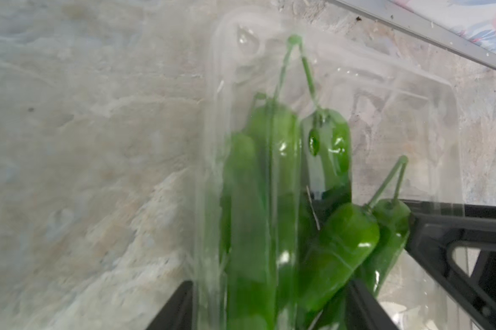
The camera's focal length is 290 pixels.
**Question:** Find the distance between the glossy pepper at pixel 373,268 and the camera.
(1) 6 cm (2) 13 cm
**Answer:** (2)

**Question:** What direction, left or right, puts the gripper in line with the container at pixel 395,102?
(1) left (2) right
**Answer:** (2)

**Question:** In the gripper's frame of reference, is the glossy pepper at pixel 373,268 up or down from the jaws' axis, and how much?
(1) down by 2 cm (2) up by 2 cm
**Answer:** (1)

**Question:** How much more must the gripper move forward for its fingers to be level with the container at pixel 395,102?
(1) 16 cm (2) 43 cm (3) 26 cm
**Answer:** (1)

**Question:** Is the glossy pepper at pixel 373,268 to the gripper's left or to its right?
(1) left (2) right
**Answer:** (2)

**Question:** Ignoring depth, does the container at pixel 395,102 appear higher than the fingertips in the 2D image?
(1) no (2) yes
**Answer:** (2)

